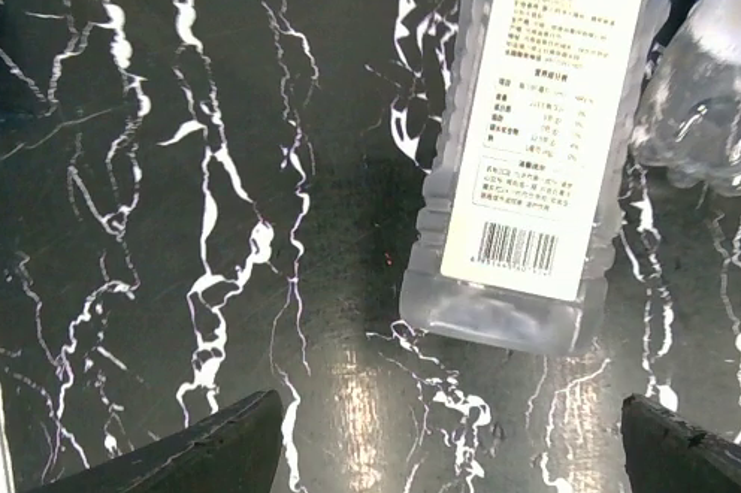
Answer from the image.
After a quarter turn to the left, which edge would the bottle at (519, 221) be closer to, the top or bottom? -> Top
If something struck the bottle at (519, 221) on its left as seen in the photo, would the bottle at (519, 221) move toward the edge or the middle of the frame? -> The edge
